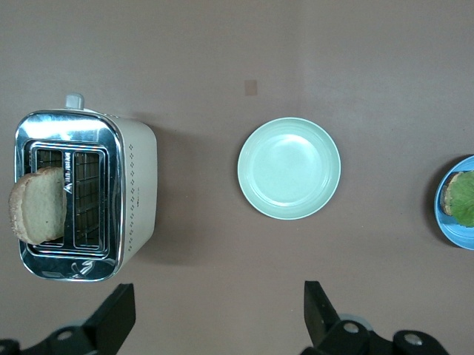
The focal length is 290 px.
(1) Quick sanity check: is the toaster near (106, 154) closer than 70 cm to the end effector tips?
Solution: yes
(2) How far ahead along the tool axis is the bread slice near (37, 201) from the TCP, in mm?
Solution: That'd be 219 mm.
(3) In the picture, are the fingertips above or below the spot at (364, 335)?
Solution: In the picture, the fingertips are above the spot at (364, 335).
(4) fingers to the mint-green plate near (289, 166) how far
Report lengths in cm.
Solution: Estimated at 42.7 cm.
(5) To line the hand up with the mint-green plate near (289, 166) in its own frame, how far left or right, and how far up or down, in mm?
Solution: The gripper should go 108 mm to the right and 54 mm up.
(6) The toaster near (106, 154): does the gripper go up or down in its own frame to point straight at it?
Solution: In the end effector's frame, the vertical direction toward the toaster near (106, 154) is up.
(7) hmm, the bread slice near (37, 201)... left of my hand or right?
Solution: The bread slice near (37, 201)? left.
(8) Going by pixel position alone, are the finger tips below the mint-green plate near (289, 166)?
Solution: Yes.
